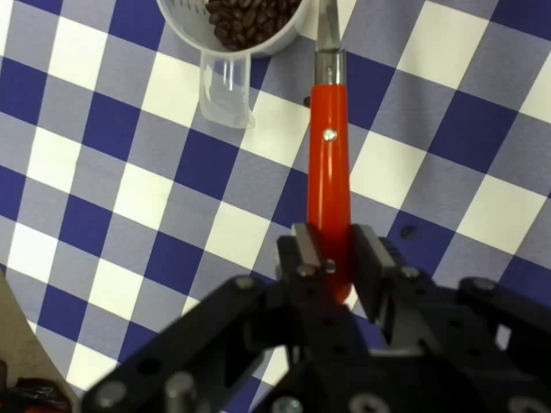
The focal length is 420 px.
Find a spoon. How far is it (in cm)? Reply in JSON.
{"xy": [329, 166], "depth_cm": 16.9}
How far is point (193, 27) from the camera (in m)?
0.24
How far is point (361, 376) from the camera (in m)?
0.08
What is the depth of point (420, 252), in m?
0.30
